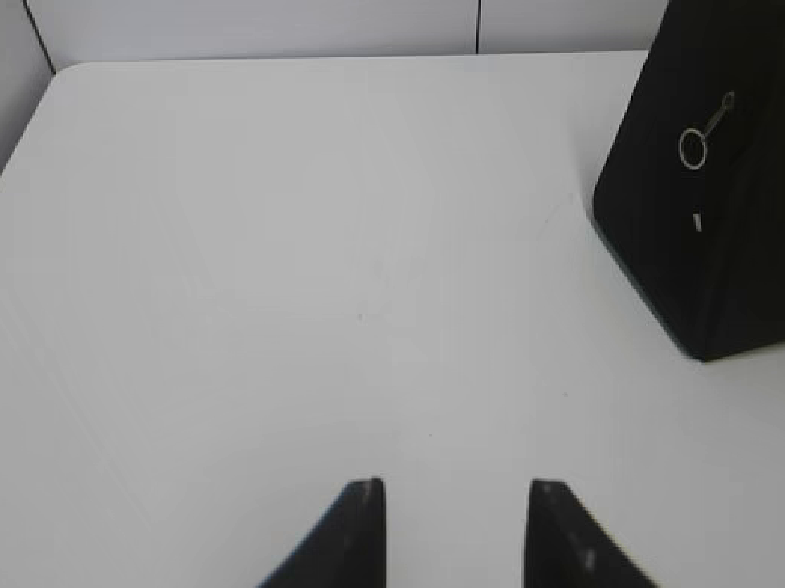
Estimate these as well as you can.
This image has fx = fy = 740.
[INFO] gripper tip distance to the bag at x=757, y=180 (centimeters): 31.3
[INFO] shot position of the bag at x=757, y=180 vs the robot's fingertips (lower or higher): higher
